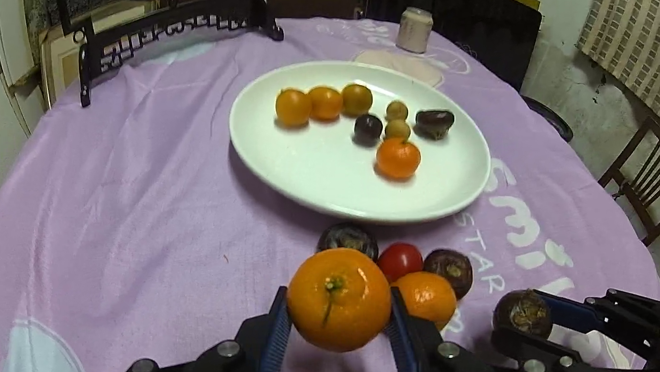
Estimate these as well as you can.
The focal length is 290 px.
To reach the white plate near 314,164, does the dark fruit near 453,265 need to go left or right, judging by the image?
left
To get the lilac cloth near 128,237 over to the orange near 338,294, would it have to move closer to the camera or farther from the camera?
closer
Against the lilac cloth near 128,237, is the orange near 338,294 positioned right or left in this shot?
right
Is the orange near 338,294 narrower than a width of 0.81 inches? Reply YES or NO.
NO
